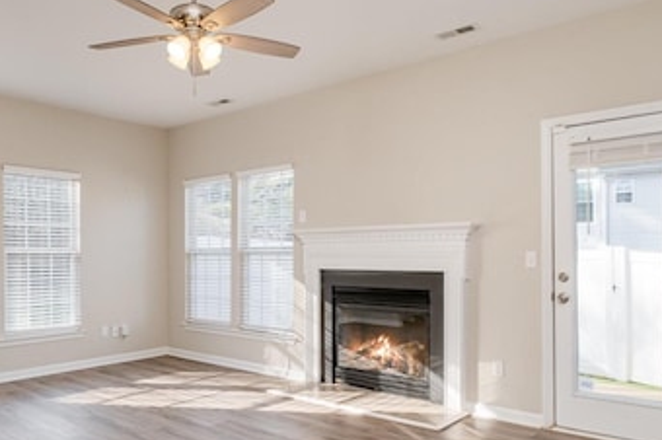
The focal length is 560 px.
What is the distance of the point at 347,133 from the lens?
545 centimetres

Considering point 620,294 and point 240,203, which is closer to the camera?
point 620,294

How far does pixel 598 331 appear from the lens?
4008 millimetres

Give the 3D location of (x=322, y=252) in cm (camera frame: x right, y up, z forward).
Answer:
(-11, -33, 547)

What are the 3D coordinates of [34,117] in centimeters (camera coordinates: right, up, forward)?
(-317, 108, 576)

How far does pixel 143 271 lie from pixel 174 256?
0.45 metres

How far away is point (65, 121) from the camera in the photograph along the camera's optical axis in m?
6.04

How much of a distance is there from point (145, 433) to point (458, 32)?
146 inches

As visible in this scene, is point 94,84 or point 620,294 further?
point 94,84

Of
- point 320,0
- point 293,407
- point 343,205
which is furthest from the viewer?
point 343,205

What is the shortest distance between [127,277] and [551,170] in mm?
4818

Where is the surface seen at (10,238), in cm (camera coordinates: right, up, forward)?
(-333, -20, 551)

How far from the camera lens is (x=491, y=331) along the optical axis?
4.46 m

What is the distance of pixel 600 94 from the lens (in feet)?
13.5

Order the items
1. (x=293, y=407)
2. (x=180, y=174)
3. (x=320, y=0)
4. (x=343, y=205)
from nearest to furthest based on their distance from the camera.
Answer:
(x=320, y=0)
(x=293, y=407)
(x=343, y=205)
(x=180, y=174)

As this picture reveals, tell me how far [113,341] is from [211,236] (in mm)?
1710

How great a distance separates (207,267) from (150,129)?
191 cm

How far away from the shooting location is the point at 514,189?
14.5 feet

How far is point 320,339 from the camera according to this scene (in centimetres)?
545

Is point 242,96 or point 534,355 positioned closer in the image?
point 534,355

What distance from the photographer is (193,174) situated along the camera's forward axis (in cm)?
683

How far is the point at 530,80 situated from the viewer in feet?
14.4

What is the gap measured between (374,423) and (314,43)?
2950 mm
